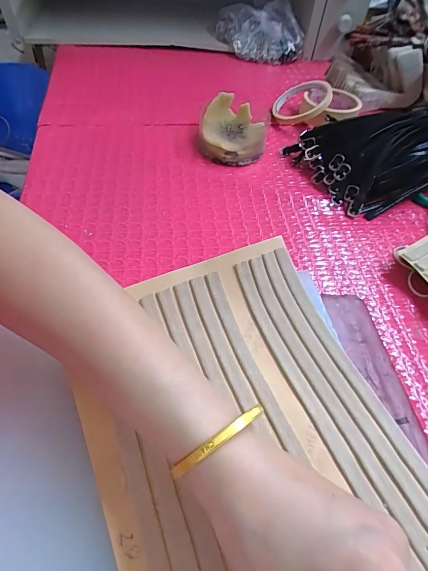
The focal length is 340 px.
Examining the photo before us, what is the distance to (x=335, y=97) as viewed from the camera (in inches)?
21.47

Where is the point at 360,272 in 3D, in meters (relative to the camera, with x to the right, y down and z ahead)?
(0.159, -0.015, 0.364)

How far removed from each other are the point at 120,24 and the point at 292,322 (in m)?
0.864

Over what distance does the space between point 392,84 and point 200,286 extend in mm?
560

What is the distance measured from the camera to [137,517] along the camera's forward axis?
0.612 feet

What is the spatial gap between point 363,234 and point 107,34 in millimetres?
840

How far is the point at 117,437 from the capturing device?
0.209m

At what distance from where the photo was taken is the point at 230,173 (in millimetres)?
450

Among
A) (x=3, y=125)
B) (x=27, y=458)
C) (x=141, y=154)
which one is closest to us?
(x=27, y=458)

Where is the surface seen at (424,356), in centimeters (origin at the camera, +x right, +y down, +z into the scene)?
(19.1, 6.5, 30.5)

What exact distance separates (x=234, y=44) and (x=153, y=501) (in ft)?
2.523

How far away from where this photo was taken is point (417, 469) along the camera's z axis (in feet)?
0.685

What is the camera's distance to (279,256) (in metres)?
0.277

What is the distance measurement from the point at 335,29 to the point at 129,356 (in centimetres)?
77.4

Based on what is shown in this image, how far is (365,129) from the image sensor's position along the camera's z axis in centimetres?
41.9

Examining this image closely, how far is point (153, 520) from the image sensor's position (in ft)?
0.606

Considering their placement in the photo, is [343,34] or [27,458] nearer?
[27,458]

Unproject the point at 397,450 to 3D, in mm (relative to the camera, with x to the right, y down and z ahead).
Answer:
(117, 105, 215)

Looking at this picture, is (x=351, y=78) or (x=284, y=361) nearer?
(x=284, y=361)

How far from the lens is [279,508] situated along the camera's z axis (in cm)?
13.2

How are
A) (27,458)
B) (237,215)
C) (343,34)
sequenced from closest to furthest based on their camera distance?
(27,458), (237,215), (343,34)

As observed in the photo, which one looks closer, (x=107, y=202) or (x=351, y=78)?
(x=107, y=202)

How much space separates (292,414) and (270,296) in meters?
0.088
